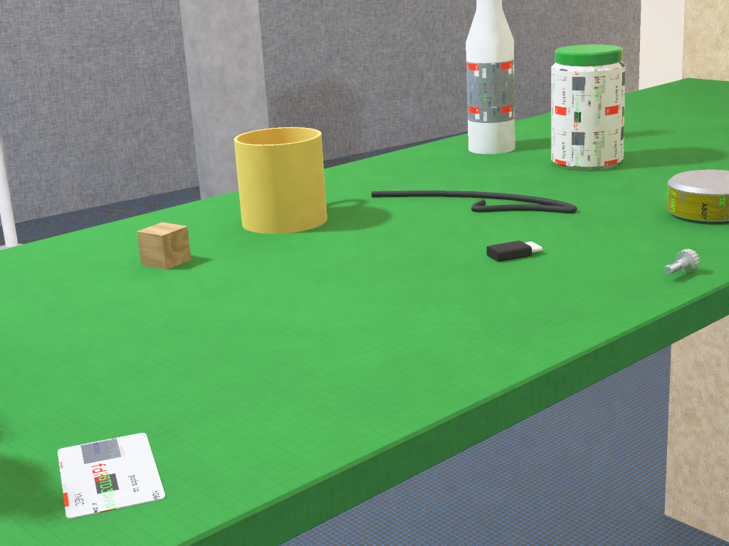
- At what distance from the camera does the card @ x=109, y=475 appear? (Unit: cm)
= 62.5
- Please report the distance between the lens and the cube @ x=164, y=245. (Unit: cm)
= 98.2
- depth from camera for point x=271, y=194
(Unit: cm)
= 106.7
- Is the distance from the camera to point x=638, y=261 smaller than the distance from the camera to point x=648, y=456? Return a boolean.
= true
- The bolt @ x=683, y=262 is how far from the camera? (Unit: cm)
= 89.2
- Point x=149, y=339 — depth? (Unit: cm)
= 82.7
